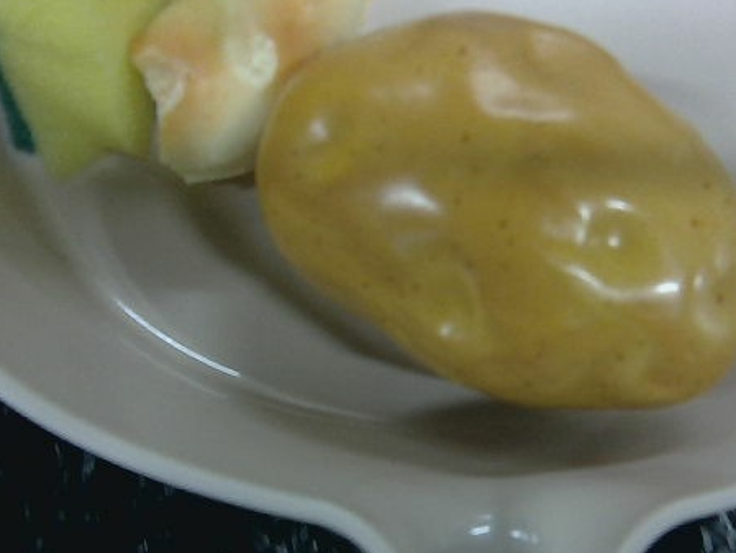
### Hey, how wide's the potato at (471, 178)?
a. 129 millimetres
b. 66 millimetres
b.

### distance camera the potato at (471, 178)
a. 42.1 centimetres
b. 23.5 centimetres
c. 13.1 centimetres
c.

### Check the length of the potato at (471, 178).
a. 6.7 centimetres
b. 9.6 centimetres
b.

